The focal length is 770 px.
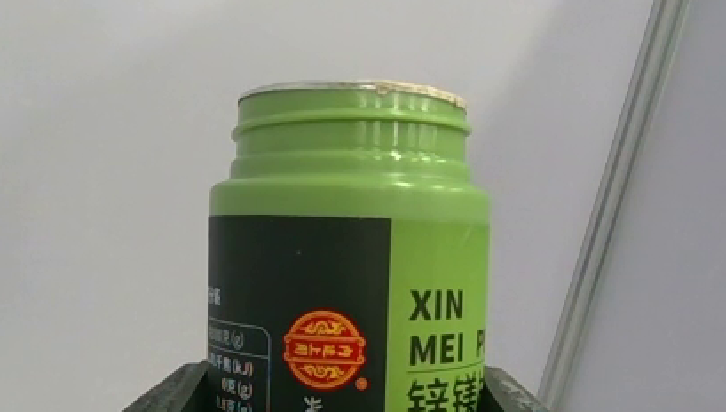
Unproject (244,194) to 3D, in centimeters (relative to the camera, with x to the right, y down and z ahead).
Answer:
(-1.8, -0.2, 11.8)

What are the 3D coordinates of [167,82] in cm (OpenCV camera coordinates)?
(-17.8, -11.0, 70.5)

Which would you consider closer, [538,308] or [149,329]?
[149,329]

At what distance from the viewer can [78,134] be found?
675 mm

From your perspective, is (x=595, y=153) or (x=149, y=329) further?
(x=595, y=153)

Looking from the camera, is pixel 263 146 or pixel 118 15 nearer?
pixel 263 146

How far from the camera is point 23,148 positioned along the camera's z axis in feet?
2.14

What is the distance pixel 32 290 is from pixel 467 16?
1.752ft

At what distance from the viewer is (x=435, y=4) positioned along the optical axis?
83.9 cm

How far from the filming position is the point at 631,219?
1045mm

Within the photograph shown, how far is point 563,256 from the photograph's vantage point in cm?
106.4

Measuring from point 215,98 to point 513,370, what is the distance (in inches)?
23.50

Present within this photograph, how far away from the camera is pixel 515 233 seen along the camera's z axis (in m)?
1.00

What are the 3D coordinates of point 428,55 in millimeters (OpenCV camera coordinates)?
(71, -161, 851)

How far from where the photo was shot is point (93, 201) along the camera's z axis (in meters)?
0.70

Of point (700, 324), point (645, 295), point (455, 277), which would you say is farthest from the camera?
point (645, 295)

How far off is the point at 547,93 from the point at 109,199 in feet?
1.78

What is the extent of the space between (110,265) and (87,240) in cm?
3.4

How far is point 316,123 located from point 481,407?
5.6 centimetres

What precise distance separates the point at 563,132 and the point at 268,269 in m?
0.93

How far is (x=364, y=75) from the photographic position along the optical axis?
0.81 meters

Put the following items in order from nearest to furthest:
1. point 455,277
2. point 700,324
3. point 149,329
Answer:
point 455,277 → point 149,329 → point 700,324

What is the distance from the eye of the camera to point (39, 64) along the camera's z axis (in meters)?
0.64
